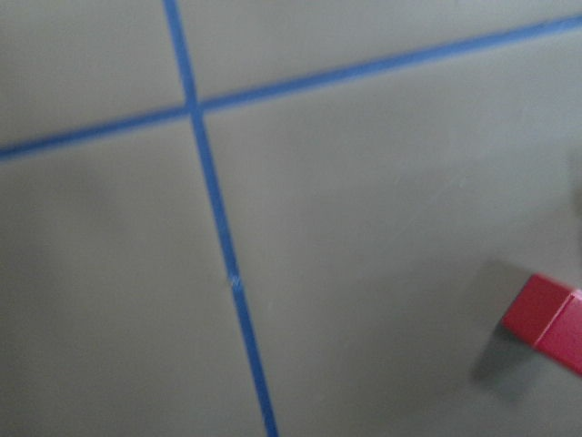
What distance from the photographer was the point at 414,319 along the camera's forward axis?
33.9 centimetres

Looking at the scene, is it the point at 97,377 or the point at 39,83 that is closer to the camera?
the point at 39,83

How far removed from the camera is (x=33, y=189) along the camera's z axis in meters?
0.32

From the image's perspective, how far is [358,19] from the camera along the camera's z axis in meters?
0.31

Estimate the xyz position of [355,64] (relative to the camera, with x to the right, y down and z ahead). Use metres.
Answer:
(0.047, -0.115, 0.311)

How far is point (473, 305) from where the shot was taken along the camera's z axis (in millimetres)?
339

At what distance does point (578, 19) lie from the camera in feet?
1.01

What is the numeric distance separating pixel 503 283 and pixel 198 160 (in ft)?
0.85

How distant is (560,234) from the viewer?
33.2 cm

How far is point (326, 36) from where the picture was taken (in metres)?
0.31

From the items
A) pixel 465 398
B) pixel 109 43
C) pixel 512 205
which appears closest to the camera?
pixel 109 43

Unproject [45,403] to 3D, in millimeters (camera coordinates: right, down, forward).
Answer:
(-202, 150, 344)

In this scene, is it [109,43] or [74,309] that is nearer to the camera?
[109,43]

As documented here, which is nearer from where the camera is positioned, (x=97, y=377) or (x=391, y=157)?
(x=391, y=157)

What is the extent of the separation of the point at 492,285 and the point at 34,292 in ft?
1.19

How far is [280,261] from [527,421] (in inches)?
9.82

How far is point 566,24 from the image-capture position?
0.31m

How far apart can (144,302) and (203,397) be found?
92mm

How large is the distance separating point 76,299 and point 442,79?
1.074 ft

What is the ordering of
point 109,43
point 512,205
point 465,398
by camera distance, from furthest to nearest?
1. point 465,398
2. point 512,205
3. point 109,43

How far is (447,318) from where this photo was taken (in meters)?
0.34

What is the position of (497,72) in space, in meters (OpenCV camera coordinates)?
(0.154, -0.110, 0.314)

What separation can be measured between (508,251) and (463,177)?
70 mm
